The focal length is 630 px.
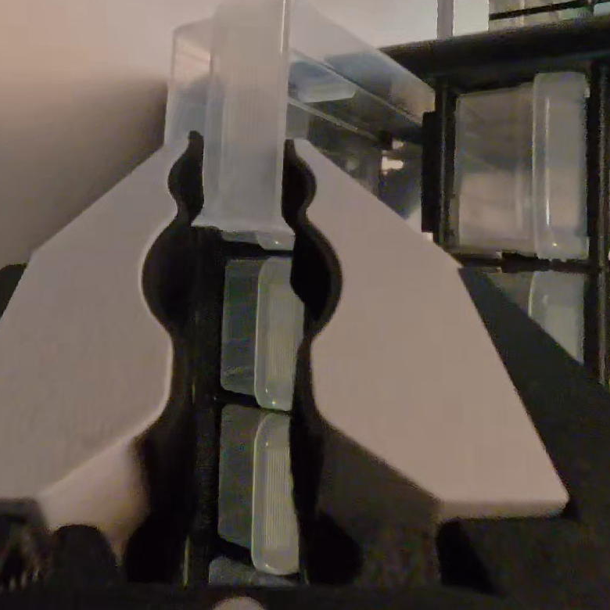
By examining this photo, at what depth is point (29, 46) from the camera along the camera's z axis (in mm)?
187

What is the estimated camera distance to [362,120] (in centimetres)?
21.1

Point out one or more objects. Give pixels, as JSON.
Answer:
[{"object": "clear drawer", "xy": [246, 95]}]

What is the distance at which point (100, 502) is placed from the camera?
69mm

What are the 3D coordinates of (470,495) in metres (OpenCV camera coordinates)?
(0.016, 0.018, 0.070)

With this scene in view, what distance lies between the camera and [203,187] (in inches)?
5.13

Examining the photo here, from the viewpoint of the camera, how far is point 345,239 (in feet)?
0.330

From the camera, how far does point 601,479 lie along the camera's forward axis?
7.3 cm

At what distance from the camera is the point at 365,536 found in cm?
8.0

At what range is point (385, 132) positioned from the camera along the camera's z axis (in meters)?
0.221
